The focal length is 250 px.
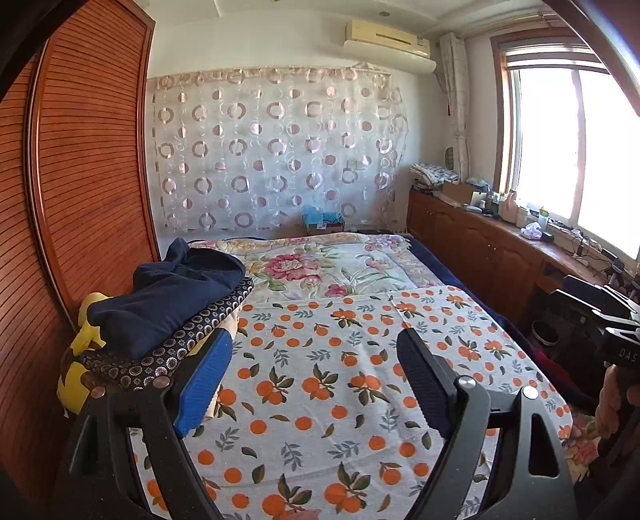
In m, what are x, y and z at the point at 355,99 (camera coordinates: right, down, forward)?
(0.347, -1.422, 1.676)

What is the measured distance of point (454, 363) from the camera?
12.67 inches

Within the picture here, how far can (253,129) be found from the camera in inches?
66.13

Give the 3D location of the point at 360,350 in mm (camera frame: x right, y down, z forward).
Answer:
(71, 122, 356)

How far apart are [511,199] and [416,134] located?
42.84 inches

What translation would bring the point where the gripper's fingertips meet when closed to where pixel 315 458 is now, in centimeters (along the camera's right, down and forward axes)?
(0.3, 16.6, 7.7)

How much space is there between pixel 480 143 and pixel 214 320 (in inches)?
89.70

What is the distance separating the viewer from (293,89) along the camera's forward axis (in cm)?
157.8

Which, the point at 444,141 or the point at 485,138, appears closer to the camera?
the point at 485,138

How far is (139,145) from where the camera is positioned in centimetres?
83.0

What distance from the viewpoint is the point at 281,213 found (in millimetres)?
2039

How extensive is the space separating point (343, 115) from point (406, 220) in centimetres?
114.2

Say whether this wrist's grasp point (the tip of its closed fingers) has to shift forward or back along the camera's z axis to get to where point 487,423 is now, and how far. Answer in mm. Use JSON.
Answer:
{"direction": "back", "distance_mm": 82}

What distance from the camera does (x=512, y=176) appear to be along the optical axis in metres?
1.373

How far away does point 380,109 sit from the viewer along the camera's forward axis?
1736 mm

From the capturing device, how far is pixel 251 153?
1.764 meters

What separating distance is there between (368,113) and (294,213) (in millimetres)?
1096

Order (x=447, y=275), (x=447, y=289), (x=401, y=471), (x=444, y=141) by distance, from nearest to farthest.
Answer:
1. (x=401, y=471)
2. (x=447, y=289)
3. (x=447, y=275)
4. (x=444, y=141)

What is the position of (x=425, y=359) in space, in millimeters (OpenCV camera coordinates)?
(44, 35, 85)

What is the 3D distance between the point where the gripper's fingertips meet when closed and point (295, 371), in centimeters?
21.8

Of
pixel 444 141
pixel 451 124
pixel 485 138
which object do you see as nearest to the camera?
pixel 485 138

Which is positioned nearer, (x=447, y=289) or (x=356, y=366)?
(x=356, y=366)

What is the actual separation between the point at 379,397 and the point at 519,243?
1366 millimetres

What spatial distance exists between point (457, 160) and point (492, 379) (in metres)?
2.083

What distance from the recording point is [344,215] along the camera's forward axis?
2.118 m

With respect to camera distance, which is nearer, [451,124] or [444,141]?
[451,124]

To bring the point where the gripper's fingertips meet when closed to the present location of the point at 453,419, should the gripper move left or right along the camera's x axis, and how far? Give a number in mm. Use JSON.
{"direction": "right", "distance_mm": 45}
